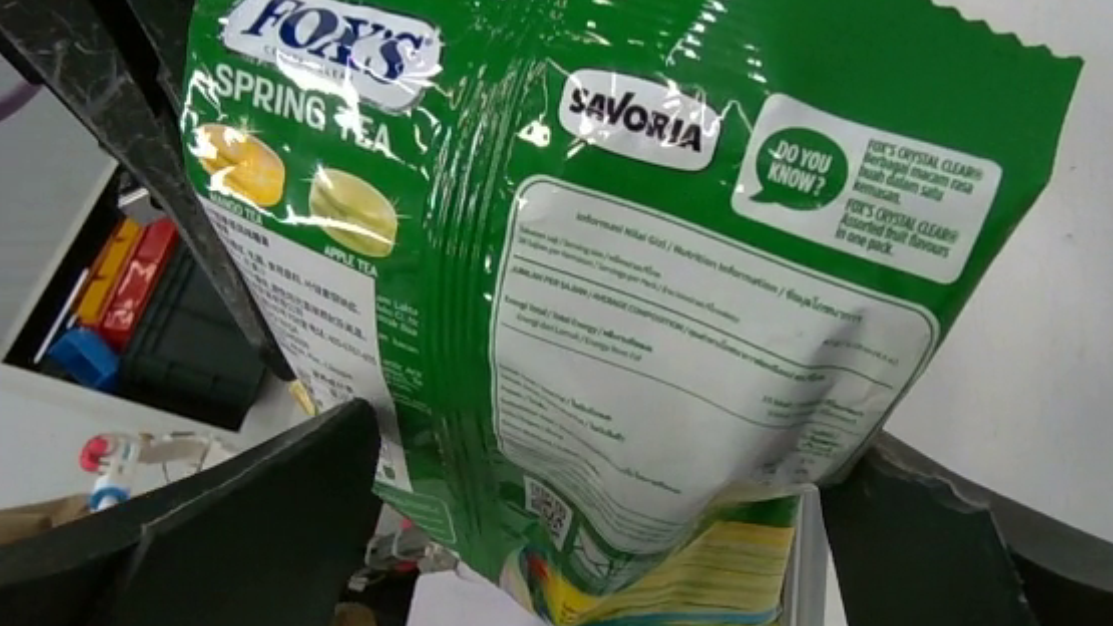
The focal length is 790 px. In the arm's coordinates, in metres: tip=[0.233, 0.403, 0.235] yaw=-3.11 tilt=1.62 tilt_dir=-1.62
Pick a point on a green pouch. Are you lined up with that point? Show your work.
Green pouch: pixel (638, 199)
Spot straight below the gripper: (595, 418)
Error right in the picture: about 0.052 m
Error up in the picture: about -0.011 m, after correcting for the viewing angle (in raw pixels, the point is above the landing spot)
Picture right, in the arm's axes = (cos(yaw), sin(yaw)) = (cos(-3.11), sin(-3.11)) = (-1.000, -0.032)
Picture up, in the arm's axes = (-sin(yaw), cos(yaw)) = (0.032, -1.000)
Move = error right * picture right + error up * picture up = 0.052 * (-1.000, -0.032) + (-0.011) * (0.032, -1.000) = (-0.052, 0.009) m
Target = tip + move = (0.233, 0.403) + (-0.052, 0.009) = (0.181, 0.412) m
Length of the move = sqrt((-0.052)^2 + 0.009^2) = 0.053 m
Lined up (within 0.02 m)? 0.053 >= 0.02, so no
